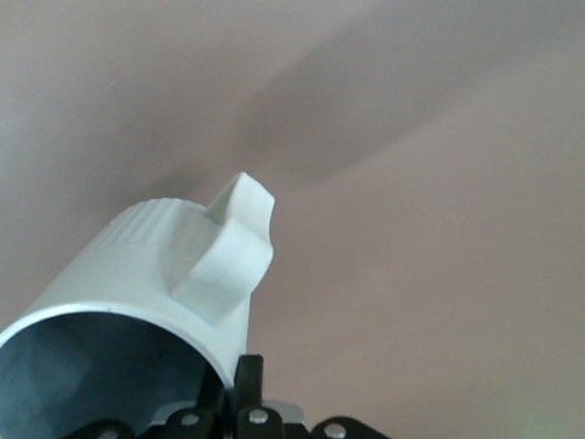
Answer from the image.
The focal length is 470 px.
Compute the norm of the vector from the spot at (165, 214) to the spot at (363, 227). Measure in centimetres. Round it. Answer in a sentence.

The spot at (363, 227) lies at a distance from the spot at (165, 214) of about 19 cm.

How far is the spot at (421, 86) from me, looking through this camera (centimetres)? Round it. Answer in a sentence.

The z-distance from the camera to the spot at (421, 86) is 30 cm.

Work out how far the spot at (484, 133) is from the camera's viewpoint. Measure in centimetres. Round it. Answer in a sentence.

From the viewpoint of this photo, the spot at (484, 133) is 32 cm away.

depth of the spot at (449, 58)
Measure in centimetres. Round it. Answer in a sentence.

Seen from the camera, the spot at (449, 58) lies at a depth of 29 cm.

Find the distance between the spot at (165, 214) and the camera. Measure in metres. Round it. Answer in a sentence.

In camera coordinates, the spot at (165, 214) has a depth of 0.18 m.

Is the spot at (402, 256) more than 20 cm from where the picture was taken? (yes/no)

yes

